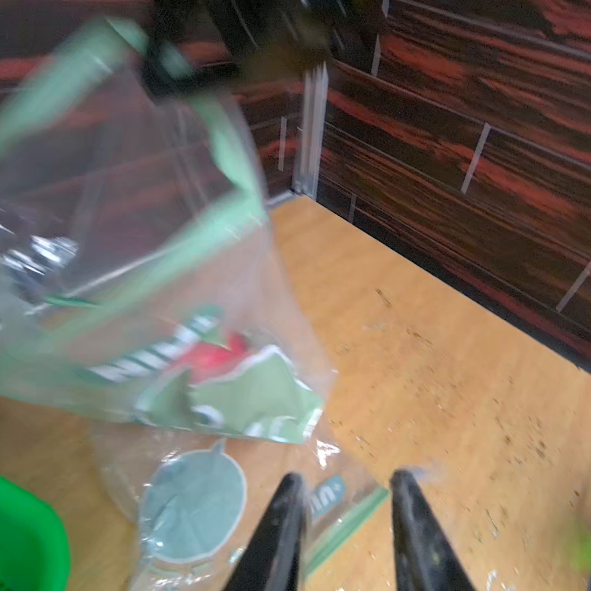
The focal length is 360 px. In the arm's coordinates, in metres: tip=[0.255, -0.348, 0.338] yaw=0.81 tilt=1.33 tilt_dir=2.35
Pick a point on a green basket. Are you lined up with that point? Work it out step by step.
Green basket: pixel (7, 560)
Spot straight below the gripper: below the image
Gap right in the image ≈ -0.248 m
Gap up in the image ≈ 0.052 m
Image right, in the arm's axes = (cos(yaw), sin(yaw)) = (cos(0.81), sin(0.81)) = (0.689, 0.724)
Image up, in the arm's axes = (-sin(yaw), cos(yaw)) = (-0.724, 0.689)
Move = gap right * image right + gap up * image up = -0.248 * (0.689, 0.724) + 0.052 * (-0.724, 0.689) = (-0.209, -0.144) m
Target = tip + move = (0.255, -0.348) + (-0.209, -0.144) = (0.046, -0.492) m
Distance to move = sqrt((-0.209)^2 + (-0.144)^2) = 0.254 m
Lined up (within 0.02 m)? 0.254 >= 0.02, so no
